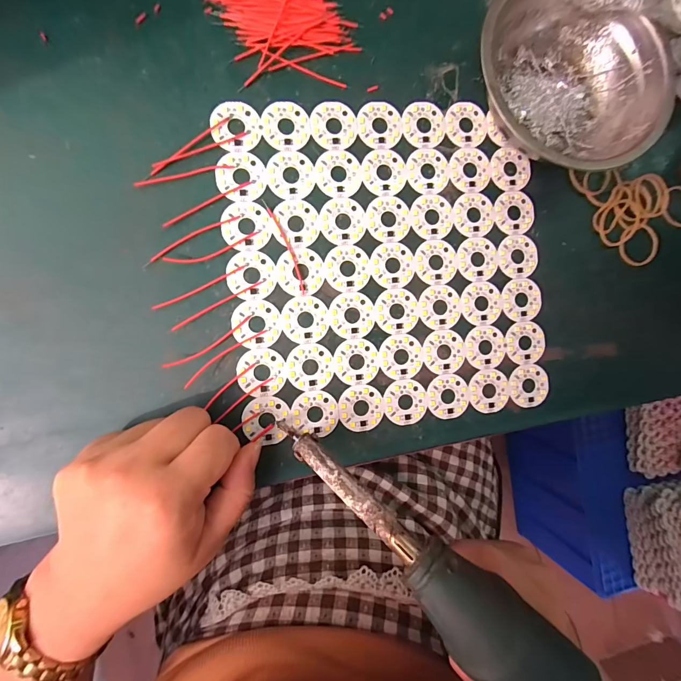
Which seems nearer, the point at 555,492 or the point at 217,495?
the point at 217,495

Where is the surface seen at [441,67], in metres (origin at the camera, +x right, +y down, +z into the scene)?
(0.069, -0.186, 0.247)

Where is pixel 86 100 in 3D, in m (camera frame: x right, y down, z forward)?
(-0.149, -0.140, 0.212)

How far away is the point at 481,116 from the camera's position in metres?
0.250

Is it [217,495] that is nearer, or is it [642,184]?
[217,495]

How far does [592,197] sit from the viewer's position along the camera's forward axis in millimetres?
265

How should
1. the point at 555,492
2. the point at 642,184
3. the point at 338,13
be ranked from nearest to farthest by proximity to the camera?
the point at 338,13 < the point at 642,184 < the point at 555,492

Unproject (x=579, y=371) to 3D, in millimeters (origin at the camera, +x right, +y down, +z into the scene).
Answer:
(176, 23, 267)

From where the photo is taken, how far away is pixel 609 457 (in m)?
0.822

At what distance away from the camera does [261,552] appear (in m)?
0.301

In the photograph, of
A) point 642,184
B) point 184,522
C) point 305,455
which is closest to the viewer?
point 184,522

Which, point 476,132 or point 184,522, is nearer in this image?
point 184,522

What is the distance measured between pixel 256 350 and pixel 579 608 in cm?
153.8

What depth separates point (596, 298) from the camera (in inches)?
10.70

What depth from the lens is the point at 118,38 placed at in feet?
0.704

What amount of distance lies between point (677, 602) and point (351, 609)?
882 mm

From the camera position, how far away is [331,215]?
0.236 metres

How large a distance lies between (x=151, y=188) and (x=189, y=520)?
188 mm

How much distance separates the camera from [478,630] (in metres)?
0.160

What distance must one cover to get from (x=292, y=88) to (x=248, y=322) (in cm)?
15.2

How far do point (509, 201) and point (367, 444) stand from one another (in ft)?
0.643

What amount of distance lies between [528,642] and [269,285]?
221 mm

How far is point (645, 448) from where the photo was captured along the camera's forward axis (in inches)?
31.41
